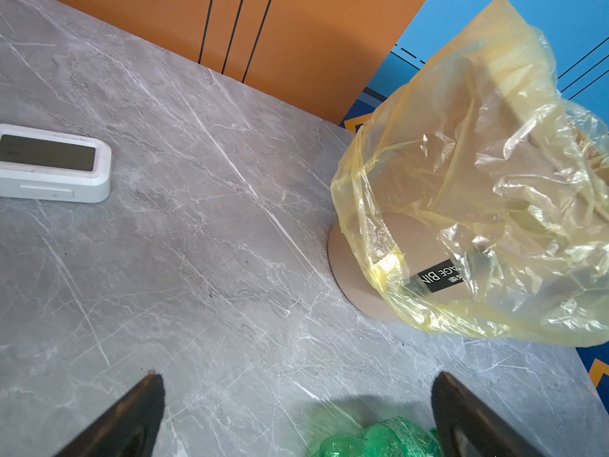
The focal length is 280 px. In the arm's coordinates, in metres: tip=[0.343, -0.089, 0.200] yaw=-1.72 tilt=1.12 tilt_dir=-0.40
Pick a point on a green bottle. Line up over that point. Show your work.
Green bottle: pixel (393, 453)
Going straight down, the gripper lands at: (191, 417)
Error right in the image ≈ 0.162 m
Error up in the image ≈ -0.025 m
Image right, in the arm's axes = (cos(yaw), sin(yaw)) = (cos(-1.72), sin(-1.72)) = (-0.149, -0.989)
Image up, in the arm's axes = (-sin(yaw), cos(yaw)) = (0.989, -0.149)
Move = error right × image right + error up × image up = 0.162 × (-0.149, -0.989) + (-0.025) × (0.989, -0.149) = (-0.049, -0.156) m
New position = tip + move = (0.343, -0.089) + (-0.049, -0.156) = (0.294, -0.245) m
Length of the move = √((-0.049)² + (-0.156)²) = 0.164 m
Already lined up (within 0.02 m)? 0.164 ≥ 0.02, so no
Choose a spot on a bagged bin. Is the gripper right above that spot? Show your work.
Bagged bin: pixel (479, 159)
Going straight down, the gripper lands at: (191, 417)
Error right in the image ≈ 0.107 m
Error up in the image ≈ 0.120 m
Image right, in the arm's axes = (cos(yaw), sin(yaw)) = (cos(-1.72), sin(-1.72)) = (-0.149, -0.989)
Image up, in the arm's axes = (-sin(yaw), cos(yaw)) = (0.989, -0.149)
Move = error right × image right + error up × image up = 0.107 × (-0.149, -0.989) + 0.120 × (0.989, -0.149) = (0.103, -0.124) m
New position = tip + move = (0.343, -0.089) + (0.103, -0.124) = (0.446, -0.213) m
Length of the move = √(0.103² + (-0.124)²) = 0.161 m
Lined up (within 0.02 m)? 0.161 ≥ 0.02, so no
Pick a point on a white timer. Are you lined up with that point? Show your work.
White timer: pixel (28, 163)
Going straight down, the gripper lands at: (191, 417)
Error right in the image ≈ -0.172 m
Error up in the image ≈ 0.166 m
Image right, in the arm's axes = (cos(yaw), sin(yaw)) = (cos(-1.72), sin(-1.72)) = (-0.149, -0.989)
Image up, in the arm's axes = (-sin(yaw), cos(yaw)) = (0.989, -0.149)
Move = error right × image right + error up × image up = -0.172 × (-0.149, -0.989) + 0.166 × (0.989, -0.149) = (0.190, 0.145) m
New position = tip + move = (0.343, -0.089) + (0.190, 0.145) = (0.533, 0.056) m
Length of the move = √(0.190² + 0.145²) = 0.239 m
Lined up (within 0.02 m)? 0.239 ≥ 0.02, so no
